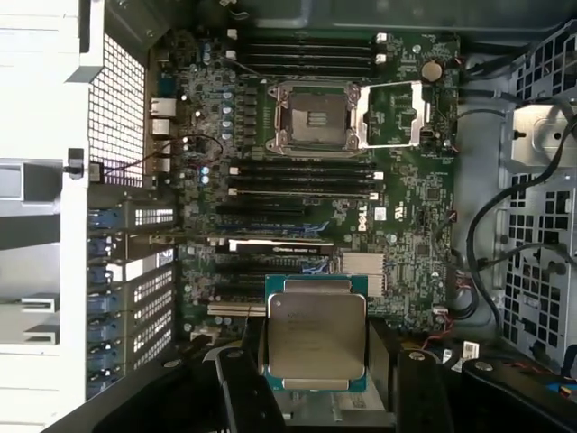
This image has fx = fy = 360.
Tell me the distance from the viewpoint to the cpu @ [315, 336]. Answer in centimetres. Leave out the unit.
15.6

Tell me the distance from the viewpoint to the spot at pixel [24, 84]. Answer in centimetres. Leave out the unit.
39.0

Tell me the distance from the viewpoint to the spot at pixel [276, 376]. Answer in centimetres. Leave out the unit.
15.8

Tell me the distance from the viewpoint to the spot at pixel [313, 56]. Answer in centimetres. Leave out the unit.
36.3

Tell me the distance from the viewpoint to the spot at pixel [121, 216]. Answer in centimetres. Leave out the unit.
26.1

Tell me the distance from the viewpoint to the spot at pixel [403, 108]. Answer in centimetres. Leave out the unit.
36.5

